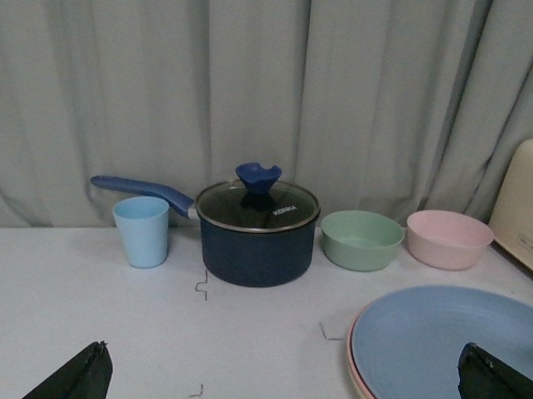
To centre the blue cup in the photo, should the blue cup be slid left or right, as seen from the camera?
right
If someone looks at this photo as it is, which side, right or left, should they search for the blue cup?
left
